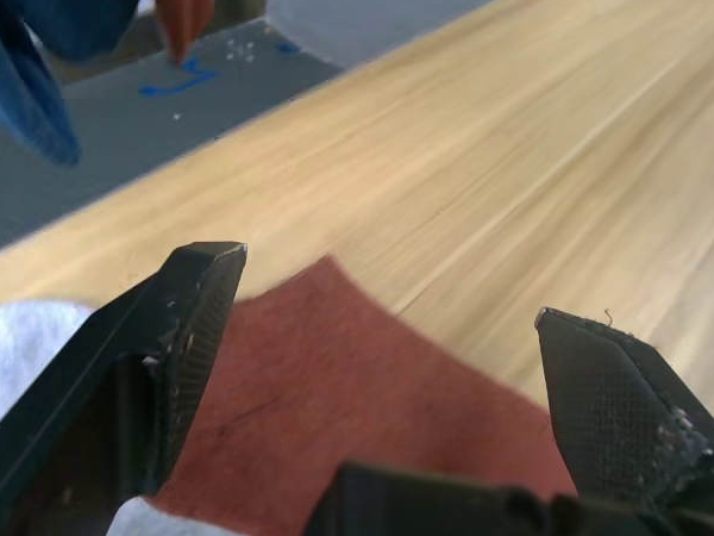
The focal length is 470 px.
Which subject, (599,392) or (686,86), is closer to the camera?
(599,392)

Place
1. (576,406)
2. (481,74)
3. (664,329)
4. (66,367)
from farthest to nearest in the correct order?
1. (481,74)
2. (664,329)
3. (576,406)
4. (66,367)

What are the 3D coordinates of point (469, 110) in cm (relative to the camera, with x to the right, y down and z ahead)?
(6.0, -8.5, 25.0)

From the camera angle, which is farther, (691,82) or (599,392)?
(691,82)

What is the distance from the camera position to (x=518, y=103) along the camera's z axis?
26.1 cm

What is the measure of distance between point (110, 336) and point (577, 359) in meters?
0.080

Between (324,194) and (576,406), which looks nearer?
(576,406)

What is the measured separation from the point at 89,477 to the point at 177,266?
0.034 meters

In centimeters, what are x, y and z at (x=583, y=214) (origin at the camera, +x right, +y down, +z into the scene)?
(10.6, -2.5, 21.6)

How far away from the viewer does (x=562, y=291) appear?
0.620 feet

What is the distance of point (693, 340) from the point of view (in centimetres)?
18.0

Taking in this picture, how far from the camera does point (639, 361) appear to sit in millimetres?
74

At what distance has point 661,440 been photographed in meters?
0.066

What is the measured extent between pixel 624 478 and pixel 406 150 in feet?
0.583

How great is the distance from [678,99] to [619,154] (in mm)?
81

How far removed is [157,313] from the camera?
0.068 m

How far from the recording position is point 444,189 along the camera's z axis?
0.213 m

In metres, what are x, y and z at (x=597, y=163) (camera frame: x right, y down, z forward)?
(0.125, -0.054, 0.239)

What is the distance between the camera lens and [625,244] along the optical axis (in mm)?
207

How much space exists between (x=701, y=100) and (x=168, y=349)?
34.6 centimetres

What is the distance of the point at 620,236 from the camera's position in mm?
210

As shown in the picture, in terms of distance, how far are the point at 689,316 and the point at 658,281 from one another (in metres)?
0.018

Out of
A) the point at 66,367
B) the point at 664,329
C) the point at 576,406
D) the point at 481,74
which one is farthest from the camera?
the point at 481,74
